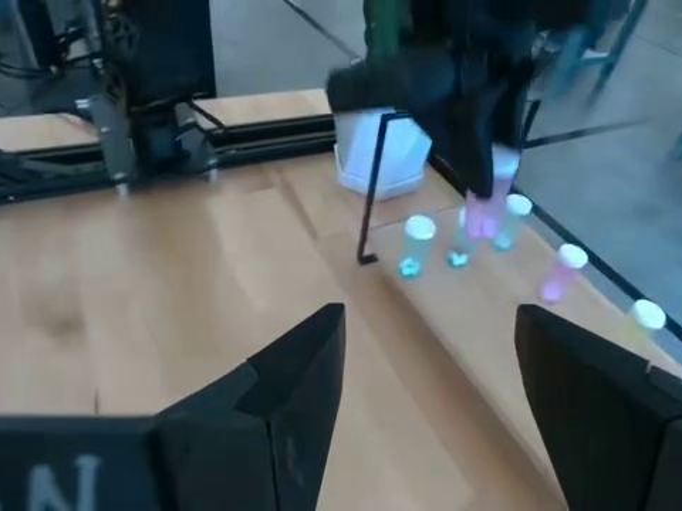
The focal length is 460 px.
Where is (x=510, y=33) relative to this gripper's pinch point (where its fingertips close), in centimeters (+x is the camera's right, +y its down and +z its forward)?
(6.2, -12.6, 10.7)

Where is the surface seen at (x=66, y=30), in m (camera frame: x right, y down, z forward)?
(-1.277, -1.052, 2.240)

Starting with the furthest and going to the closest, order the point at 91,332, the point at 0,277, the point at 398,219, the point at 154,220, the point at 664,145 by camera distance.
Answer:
the point at 664,145 > the point at 398,219 > the point at 154,220 > the point at 0,277 > the point at 91,332

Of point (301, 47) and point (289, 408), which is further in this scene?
point (301, 47)

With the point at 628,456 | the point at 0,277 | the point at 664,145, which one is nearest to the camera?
the point at 628,456

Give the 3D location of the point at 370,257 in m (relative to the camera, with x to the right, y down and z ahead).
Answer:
(0.035, 0.002, 0.531)

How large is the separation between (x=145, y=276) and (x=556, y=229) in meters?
1.96

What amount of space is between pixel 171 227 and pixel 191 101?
170mm

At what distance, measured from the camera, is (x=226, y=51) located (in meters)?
2.90

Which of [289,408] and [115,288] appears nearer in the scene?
[289,408]

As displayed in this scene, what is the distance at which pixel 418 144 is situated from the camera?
57.1cm

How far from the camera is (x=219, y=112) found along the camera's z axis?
2.413 ft

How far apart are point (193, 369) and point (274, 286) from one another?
0.391ft

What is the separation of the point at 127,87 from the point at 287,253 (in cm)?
25.0

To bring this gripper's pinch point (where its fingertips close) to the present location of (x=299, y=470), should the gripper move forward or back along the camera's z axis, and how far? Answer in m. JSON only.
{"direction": "back", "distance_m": 0.032}

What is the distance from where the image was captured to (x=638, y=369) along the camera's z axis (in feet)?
0.23

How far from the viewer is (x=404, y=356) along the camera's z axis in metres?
0.44

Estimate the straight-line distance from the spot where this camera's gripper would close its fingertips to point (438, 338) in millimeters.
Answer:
324

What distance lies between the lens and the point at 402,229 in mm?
509

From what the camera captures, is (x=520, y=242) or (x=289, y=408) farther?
(x=520, y=242)

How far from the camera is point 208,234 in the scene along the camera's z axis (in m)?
0.54

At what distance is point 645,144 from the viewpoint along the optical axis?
278.8cm

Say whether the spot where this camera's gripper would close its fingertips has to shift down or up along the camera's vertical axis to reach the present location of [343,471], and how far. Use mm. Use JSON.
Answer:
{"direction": "down", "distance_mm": 152}

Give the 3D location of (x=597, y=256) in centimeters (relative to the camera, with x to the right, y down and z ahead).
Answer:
(112.7, 0.3, 192.2)

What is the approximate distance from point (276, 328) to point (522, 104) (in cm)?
30.1

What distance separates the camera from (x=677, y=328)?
166.1 cm

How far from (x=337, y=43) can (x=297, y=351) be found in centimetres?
350.2
